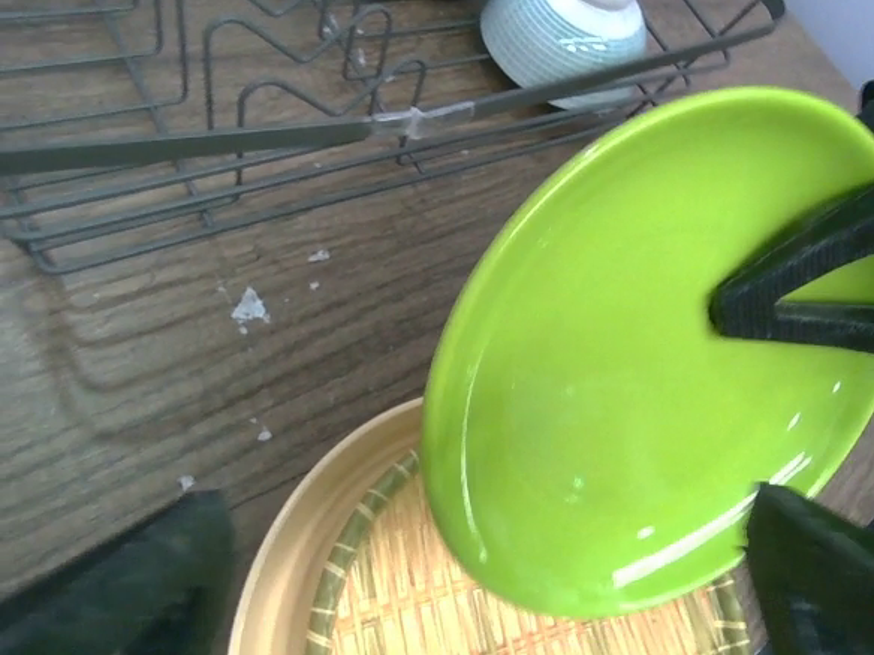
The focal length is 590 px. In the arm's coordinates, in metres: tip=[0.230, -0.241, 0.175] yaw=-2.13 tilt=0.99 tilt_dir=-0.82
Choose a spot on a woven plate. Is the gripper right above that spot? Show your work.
Woven plate: pixel (353, 582)
Where the gripper would land: (346, 582)
Error right in the image ≈ 0.004 m
Error up in the image ≈ 0.000 m
Image right, in the arm's axes = (cos(yaw), sin(yaw)) = (cos(-2.13), sin(-2.13)) = (-0.531, -0.848)
Image up, in the arm's axes = (-sin(yaw), cos(yaw)) = (0.848, -0.531)
Move = error right × image right + error up × image up = 0.004 × (-0.531, -0.848) + 0.000 × (0.848, -0.531) = (-0.002, -0.003) m
New position = tip + move = (0.230, -0.241) + (-0.002, -0.003) = (0.228, -0.244) m
Length of the move = √((-0.002)² + (-0.003)²) = 0.004 m
Lined up (within 0.02 m)? 0.004 < 0.02, so yes
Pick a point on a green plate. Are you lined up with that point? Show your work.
Green plate: pixel (603, 435)
Where the gripper would land: (346, 582)
Error right in the image ≈ 0.054 m
Error up in the image ≈ 0.033 m
Image right, in the arm's axes = (cos(yaw), sin(yaw)) = (cos(-2.13), sin(-2.13)) = (-0.531, -0.848)
Image up, in the arm's axes = (-sin(yaw), cos(yaw)) = (0.848, -0.531)
Move = error right × image right + error up × image up = 0.054 × (-0.531, -0.848) + 0.033 × (0.848, -0.531) = (-0.001, -0.063) m
New position = tip + move = (0.230, -0.241) + (-0.001, -0.063) = (0.229, -0.304) m
Length of the move = √((-0.001)² + (-0.063)²) = 0.063 m
Lined up (within 0.02 m)? 0.063 ≥ 0.02, so no
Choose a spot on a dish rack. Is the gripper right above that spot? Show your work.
Dish rack: pixel (195, 91)
Where the gripper would land: (346, 582)
Error right in the image ≈ -0.101 m
Error up in the image ≈ 0.228 m
Image right, in the arm's axes = (cos(yaw), sin(yaw)) = (cos(-2.13), sin(-2.13)) = (-0.531, -0.848)
Image up, in the arm's axes = (-sin(yaw), cos(yaw)) = (0.848, -0.531)
Move = error right × image right + error up × image up = -0.101 × (-0.531, -0.848) + 0.228 × (0.848, -0.531) = (0.247, -0.035) m
New position = tip + move = (0.230, -0.241) + (0.247, -0.035) = (0.477, -0.276) m
Length of the move = √(0.247² + (-0.035)²) = 0.249 m
Lined up (within 0.02 m)? 0.249 ≥ 0.02, so no
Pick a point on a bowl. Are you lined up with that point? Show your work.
Bowl: pixel (563, 20)
Where the gripper would land: (346, 582)
Error right in the image ≈ 0.084 m
Error up in the image ≈ 0.292 m
Image right, in the arm's axes = (cos(yaw), sin(yaw)) = (cos(-2.13), sin(-2.13)) = (-0.531, -0.848)
Image up, in the arm's axes = (-sin(yaw), cos(yaw)) = (0.848, -0.531)
Move = error right × image right + error up × image up = 0.084 × (-0.531, -0.848) + 0.292 × (0.848, -0.531) = (0.203, -0.226) m
New position = tip + move = (0.230, -0.241) + (0.203, -0.226) = (0.433, -0.467) m
Length of the move = √(0.203² + (-0.226)²) = 0.304 m
Lined up (within 0.02 m)? 0.304 ≥ 0.02, so no
